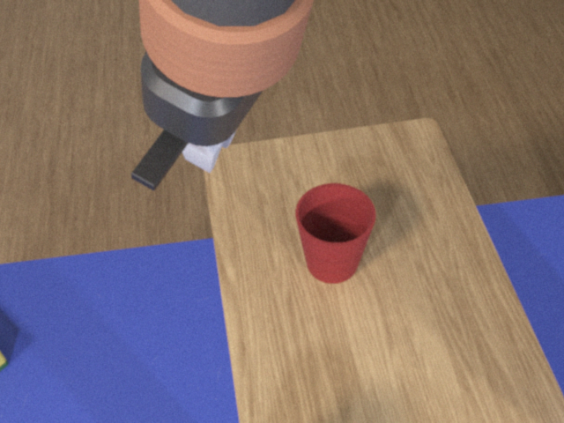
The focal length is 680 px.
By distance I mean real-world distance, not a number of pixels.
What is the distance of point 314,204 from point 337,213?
2.9 cm

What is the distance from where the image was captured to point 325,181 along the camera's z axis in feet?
2.447

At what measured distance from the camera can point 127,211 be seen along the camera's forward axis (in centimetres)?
152.8

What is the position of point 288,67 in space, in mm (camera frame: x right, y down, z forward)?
(3, -61, 288)

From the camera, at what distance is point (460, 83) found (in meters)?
1.782

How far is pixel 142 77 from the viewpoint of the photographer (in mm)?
289

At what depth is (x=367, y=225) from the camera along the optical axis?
631mm

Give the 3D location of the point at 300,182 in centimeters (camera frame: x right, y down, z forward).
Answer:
(2.1, -3.1, 74.5)

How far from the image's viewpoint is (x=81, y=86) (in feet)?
5.903

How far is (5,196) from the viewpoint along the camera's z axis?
1.564m

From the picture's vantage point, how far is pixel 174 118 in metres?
0.296

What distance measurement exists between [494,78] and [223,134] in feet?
5.341

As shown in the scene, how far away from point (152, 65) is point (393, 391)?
1.324 feet

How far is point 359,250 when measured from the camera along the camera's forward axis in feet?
2.037

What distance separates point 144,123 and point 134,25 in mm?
413

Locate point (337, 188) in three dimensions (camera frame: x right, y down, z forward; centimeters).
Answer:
(5.2, -2.2, 64.1)
